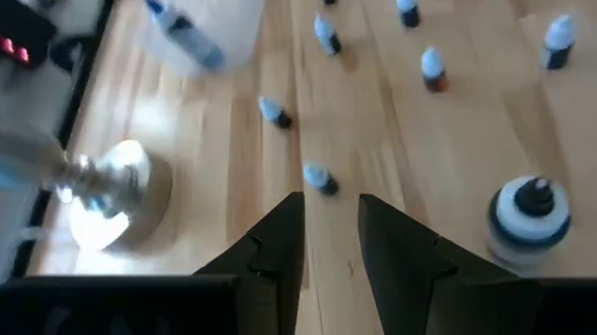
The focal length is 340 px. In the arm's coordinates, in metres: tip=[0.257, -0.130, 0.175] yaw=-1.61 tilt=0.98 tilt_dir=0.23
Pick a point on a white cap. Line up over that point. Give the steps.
White cap: at (559, 37)
Spot straight below the gripper: (409, 300)
Error right in the picture ≈ 0.145 m
Error up in the picture ≈ 0.165 m
Picture right, in the arm's axes = (cos(yaw), sin(yaw)) = (cos(-1.61), sin(-1.61)) = (-0.039, -0.999)
Picture up, in the arm's axes = (-sin(yaw), cos(yaw)) = (0.999, -0.039)
Move = error right × picture right + error up × picture up = 0.145 × (-0.039, -0.999) + 0.165 × (0.999, -0.039) = (0.159, -0.151) m
Target = tip + move = (0.257, -0.130) + (0.159, -0.151) = (0.416, -0.281) m
Length of the move = √(0.159² + (-0.151)²) = 0.219 m
Lined up to begin with (within 0.02 m)? 0.219 ≥ 0.02, so no
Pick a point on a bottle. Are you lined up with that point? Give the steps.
Bottle: at (185, 35)
Spot straight below the gripper: (409, 300)
Error right in the picture ≈ -0.224 m
Error up in the picture ≈ 0.323 m
Picture right, in the arm's axes = (cos(yaw), sin(yaw)) = (cos(-1.61), sin(-1.61)) = (-0.039, -0.999)
Picture up, in the arm's axes = (-sin(yaw), cos(yaw)) = (0.999, -0.039)
Move = error right × picture right + error up × picture up = -0.224 × (-0.039, -0.999) + 0.323 × (0.999, -0.039) = (0.331, 0.211) m
Target = tip + move = (0.257, -0.130) + (0.331, 0.211) = (0.588, 0.081) m
Length of the move = √(0.331² + 0.211²) = 0.393 m
Lined up (within 0.02 m)? 0.393 ≥ 0.02, so no
